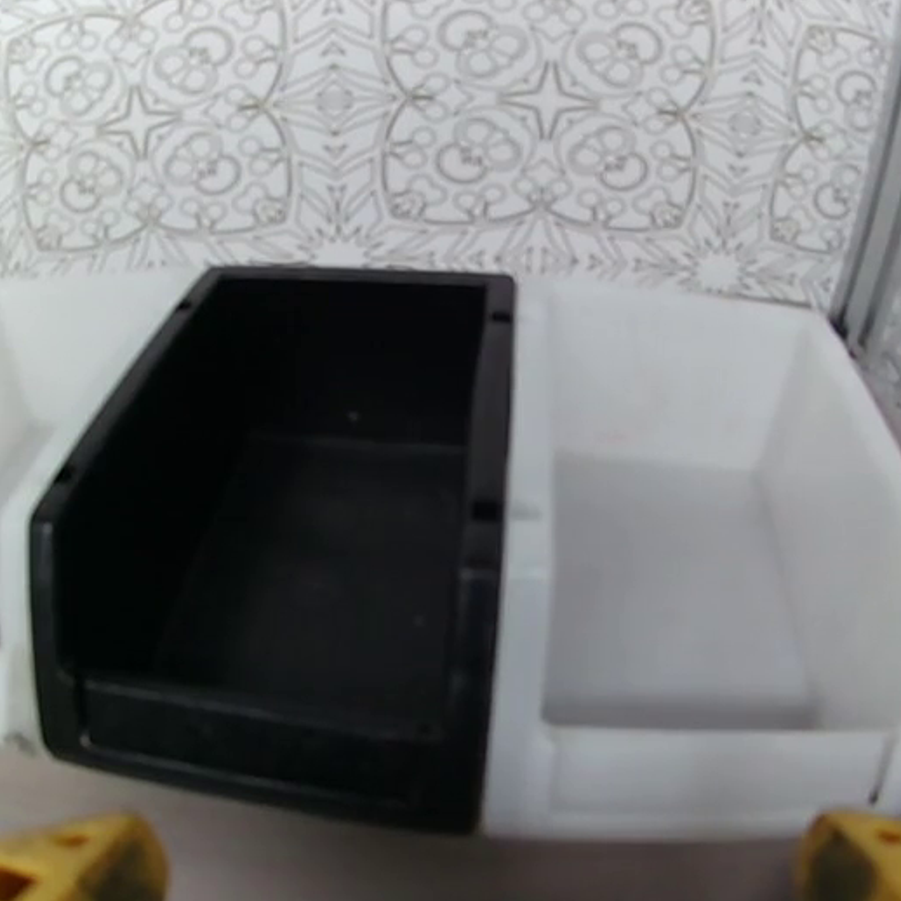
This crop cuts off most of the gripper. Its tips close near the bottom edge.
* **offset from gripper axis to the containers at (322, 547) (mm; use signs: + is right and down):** (-63, 47)
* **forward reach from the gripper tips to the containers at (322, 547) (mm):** 165
